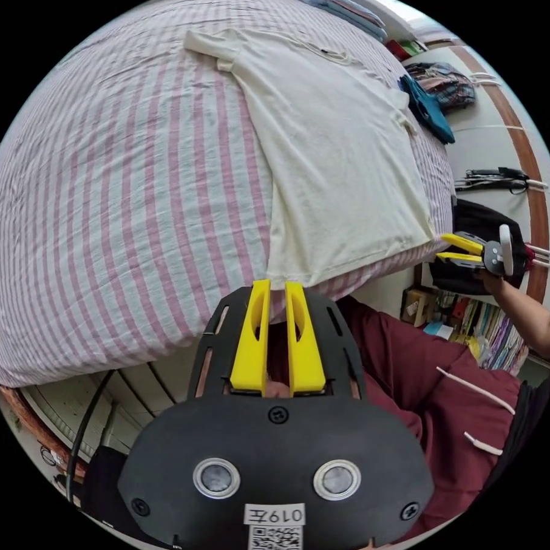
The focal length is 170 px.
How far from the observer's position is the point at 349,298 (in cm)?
72.4

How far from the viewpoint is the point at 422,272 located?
73.20 inches

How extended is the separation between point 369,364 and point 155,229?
67.5 centimetres

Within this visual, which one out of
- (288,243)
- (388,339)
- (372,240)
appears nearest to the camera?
(288,243)

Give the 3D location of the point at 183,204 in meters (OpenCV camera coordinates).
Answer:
(-0.151, -0.118, 0.247)

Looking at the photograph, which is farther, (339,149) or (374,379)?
(374,379)

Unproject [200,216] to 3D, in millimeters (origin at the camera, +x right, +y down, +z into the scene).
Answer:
(-123, -98, 260)

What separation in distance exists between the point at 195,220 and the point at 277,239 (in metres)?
0.146

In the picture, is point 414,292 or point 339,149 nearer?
point 339,149

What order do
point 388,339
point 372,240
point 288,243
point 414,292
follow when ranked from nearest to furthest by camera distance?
point 288,243
point 372,240
point 388,339
point 414,292

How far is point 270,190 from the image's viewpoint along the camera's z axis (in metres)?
0.292

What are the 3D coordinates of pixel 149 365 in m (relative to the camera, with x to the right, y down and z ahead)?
(-0.887, 0.621, 0.897)

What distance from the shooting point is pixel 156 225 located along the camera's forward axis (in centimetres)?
23.5

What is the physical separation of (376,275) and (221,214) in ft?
1.383

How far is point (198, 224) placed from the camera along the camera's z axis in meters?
0.260

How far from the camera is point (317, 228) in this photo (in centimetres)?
32.4

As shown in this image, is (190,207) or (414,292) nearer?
(190,207)

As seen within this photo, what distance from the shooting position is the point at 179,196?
24.3 cm

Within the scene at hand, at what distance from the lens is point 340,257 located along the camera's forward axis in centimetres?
34.7

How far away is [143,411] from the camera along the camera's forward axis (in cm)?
91.4

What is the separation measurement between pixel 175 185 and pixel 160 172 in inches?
1.60

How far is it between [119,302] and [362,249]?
503mm

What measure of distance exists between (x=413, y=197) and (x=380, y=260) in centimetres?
31.3
